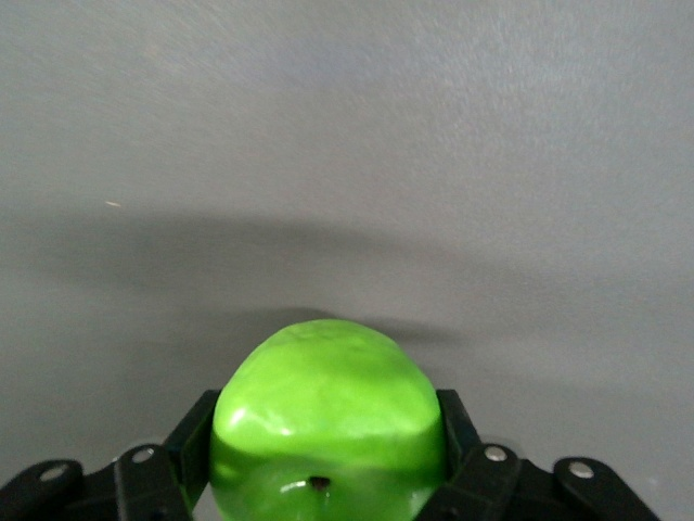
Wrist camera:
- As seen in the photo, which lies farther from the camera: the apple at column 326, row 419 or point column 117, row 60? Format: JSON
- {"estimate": "point column 117, row 60"}
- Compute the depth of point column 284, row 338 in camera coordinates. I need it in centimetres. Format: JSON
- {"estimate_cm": 14.2}
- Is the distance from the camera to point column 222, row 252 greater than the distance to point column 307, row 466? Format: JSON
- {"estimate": true}
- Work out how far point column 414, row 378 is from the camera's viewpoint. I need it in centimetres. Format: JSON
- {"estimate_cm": 13.4}
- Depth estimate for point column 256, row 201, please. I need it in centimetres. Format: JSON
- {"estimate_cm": 17.6}
